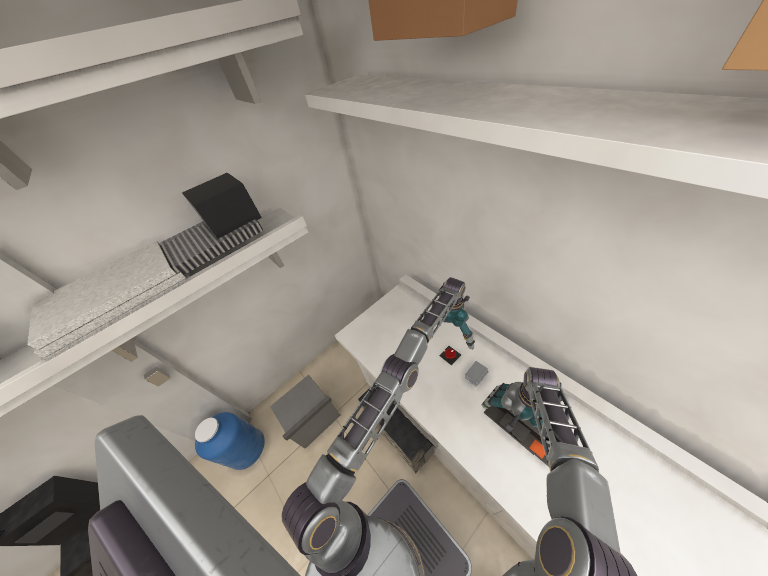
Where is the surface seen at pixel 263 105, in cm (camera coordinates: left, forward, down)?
(60.8, 138.8, -92.0)

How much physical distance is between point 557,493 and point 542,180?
0.954 metres

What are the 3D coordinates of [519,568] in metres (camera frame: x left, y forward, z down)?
(-0.237, 0.481, 0.490)

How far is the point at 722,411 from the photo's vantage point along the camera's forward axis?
101.1 centimetres

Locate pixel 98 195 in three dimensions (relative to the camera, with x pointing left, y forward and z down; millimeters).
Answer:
(1193, 1151, -387)

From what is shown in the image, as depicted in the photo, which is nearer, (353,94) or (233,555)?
(233,555)

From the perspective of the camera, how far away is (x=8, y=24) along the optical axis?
845mm

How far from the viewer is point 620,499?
43.51 inches

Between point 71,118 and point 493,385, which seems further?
point 493,385

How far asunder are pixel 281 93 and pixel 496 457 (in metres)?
2.065

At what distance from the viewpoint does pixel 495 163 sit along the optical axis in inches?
43.42

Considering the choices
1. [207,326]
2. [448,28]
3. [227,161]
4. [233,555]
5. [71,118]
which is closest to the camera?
[233,555]

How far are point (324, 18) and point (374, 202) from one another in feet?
3.136

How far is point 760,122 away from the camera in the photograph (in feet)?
1.622

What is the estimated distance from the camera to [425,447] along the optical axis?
169.3cm

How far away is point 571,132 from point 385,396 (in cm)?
86.0

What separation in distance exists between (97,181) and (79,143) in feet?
0.459

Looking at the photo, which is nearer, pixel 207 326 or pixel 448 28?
pixel 448 28

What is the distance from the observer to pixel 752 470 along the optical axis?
1056 millimetres

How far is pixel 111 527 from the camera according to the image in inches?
8.74

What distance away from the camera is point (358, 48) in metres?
1.272

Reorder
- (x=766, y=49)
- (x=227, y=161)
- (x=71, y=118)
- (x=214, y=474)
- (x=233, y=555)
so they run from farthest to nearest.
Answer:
(x=214, y=474) > (x=227, y=161) > (x=71, y=118) > (x=766, y=49) > (x=233, y=555)

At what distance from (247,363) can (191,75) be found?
178.2 cm
